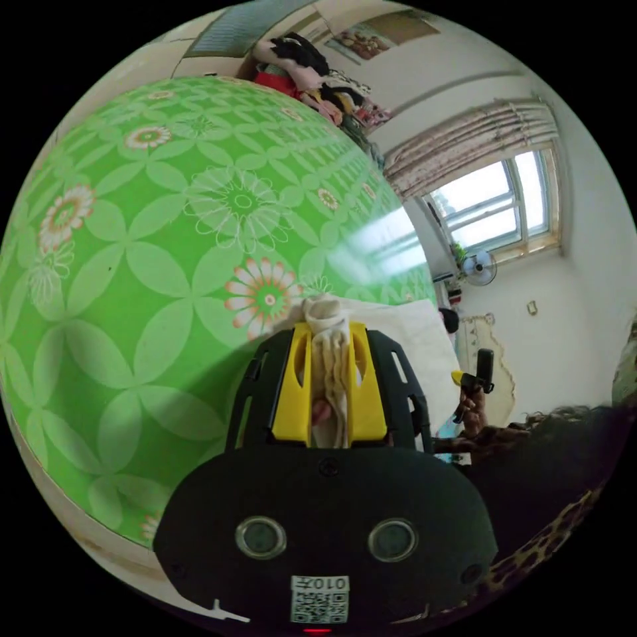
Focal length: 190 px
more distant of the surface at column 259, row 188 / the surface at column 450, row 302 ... The surface at column 450, row 302
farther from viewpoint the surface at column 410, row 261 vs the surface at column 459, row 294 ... The surface at column 459, row 294
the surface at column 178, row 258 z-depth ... 11.0 centimeters
